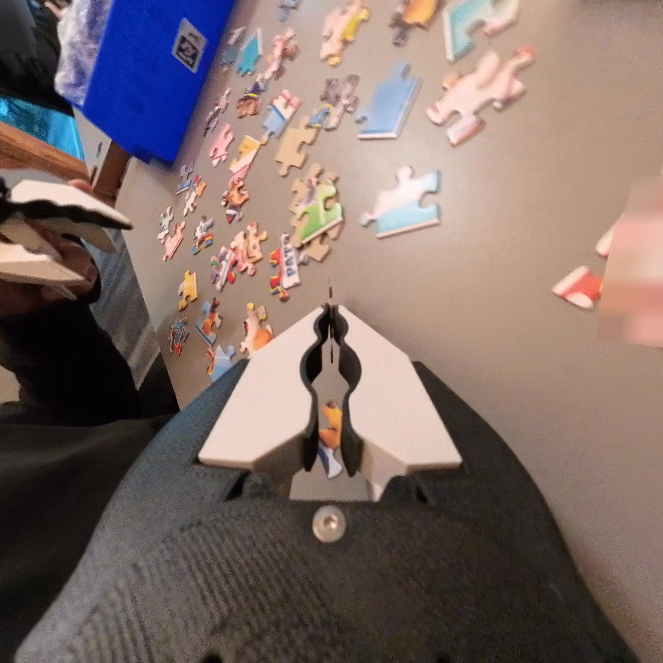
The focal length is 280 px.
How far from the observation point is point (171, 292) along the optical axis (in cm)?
35.2

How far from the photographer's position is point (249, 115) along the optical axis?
0.964ft

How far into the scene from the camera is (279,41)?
27.8cm

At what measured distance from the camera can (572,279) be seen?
0.385ft

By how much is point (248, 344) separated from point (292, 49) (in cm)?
27.9

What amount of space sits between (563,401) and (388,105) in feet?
0.664

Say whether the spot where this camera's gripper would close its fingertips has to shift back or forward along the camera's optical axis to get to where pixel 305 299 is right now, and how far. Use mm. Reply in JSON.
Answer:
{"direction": "forward", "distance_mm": 58}

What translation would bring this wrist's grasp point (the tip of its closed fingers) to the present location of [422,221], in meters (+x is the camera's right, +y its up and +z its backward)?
(0.053, 0.049, -0.009)

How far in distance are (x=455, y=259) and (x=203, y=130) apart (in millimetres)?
380

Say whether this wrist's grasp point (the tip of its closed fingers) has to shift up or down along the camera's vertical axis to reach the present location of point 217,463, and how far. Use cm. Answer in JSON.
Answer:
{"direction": "down", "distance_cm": 4.5}

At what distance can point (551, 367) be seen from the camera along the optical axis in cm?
11.8

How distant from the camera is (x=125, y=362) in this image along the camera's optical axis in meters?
0.399

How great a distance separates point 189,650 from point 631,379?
0.148 m

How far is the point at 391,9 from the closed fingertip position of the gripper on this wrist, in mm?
222

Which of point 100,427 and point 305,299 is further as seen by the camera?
point 100,427

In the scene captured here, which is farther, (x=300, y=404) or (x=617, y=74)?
(x=617, y=74)

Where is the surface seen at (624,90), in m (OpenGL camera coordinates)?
(0.122, 0.100, -0.116)

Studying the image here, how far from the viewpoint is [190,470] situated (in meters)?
0.062

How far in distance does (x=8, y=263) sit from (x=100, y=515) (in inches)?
7.82

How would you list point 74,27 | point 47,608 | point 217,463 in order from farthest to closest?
point 74,27, point 47,608, point 217,463

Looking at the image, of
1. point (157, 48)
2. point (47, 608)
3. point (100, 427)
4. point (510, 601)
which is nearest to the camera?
point (510, 601)

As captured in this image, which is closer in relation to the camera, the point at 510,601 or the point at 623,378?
the point at 510,601

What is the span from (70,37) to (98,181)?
0.214 m

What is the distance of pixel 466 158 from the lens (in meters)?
0.152

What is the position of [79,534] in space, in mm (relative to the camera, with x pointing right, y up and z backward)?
(-191, -154, -211)

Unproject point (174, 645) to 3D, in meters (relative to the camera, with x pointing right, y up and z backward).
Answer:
(-0.021, -0.042, -0.038)

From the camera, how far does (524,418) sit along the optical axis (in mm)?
121
